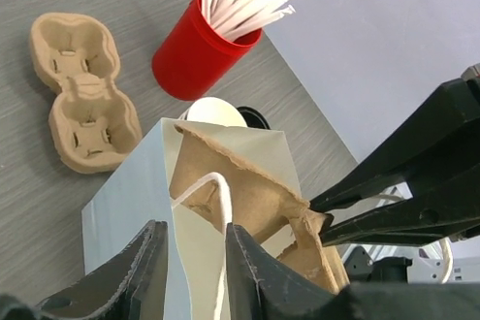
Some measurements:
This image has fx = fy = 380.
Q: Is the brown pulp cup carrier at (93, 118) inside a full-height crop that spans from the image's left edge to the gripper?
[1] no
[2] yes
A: 2
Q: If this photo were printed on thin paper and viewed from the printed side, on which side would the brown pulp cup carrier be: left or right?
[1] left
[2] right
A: 1
